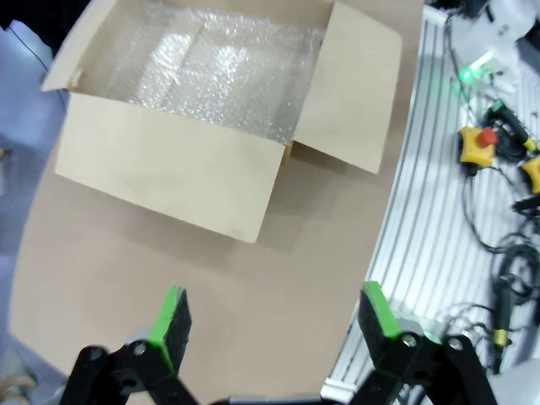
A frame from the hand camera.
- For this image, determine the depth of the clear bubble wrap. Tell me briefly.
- The depth is 472 mm.
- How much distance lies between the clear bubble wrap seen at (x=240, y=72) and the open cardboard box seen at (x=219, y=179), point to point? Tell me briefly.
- It's about 214 mm.
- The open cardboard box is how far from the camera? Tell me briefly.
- Somewhere near 373 mm.
